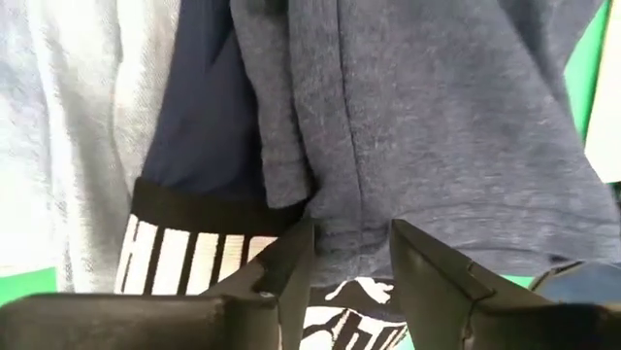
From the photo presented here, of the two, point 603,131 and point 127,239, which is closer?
point 127,239

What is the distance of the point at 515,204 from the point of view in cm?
14.0

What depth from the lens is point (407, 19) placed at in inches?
4.33

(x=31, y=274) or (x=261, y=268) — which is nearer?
(x=261, y=268)

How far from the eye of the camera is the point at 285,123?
0.101 m

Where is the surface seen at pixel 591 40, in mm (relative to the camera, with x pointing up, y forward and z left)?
(107, 242, -217)

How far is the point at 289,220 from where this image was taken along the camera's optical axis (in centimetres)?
11.4

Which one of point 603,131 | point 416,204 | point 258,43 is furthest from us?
point 603,131

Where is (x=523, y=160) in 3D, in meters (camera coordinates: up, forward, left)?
(0.008, 0.138, -0.093)

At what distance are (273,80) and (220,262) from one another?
63 mm

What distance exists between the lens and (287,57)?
9.8 centimetres

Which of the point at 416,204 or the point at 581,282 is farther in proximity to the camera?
the point at 581,282

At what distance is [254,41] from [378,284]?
10.7 cm

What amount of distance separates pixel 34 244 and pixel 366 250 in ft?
0.396

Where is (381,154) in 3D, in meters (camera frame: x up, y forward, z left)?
(0.009, 0.112, -0.024)

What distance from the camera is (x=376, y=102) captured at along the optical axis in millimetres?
108

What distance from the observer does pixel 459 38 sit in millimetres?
118

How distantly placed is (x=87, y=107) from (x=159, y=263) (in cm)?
5.8

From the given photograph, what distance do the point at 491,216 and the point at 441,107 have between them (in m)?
0.054

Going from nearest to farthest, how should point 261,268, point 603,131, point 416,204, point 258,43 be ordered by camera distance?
point 261,268, point 258,43, point 416,204, point 603,131

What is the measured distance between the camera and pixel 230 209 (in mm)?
107

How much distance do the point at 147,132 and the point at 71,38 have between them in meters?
0.036

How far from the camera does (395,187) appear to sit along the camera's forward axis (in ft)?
0.386
